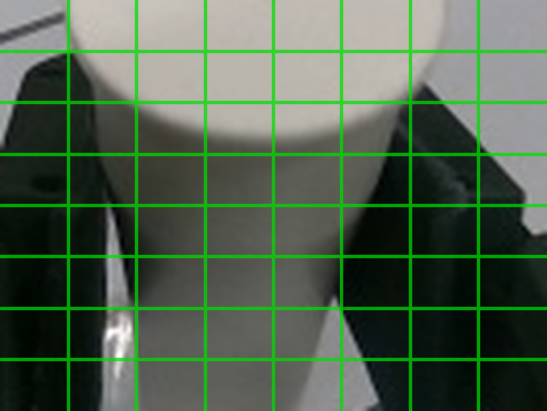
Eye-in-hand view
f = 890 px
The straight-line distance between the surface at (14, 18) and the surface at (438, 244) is 19 cm.
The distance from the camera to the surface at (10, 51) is 10 cm.
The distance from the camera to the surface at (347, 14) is 7 cm.
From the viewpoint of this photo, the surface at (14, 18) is 24 cm away.
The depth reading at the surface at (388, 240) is 9 cm.
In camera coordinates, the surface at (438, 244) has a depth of 8 cm.
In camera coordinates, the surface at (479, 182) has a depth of 9 cm.
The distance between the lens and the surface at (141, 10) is 7 cm.
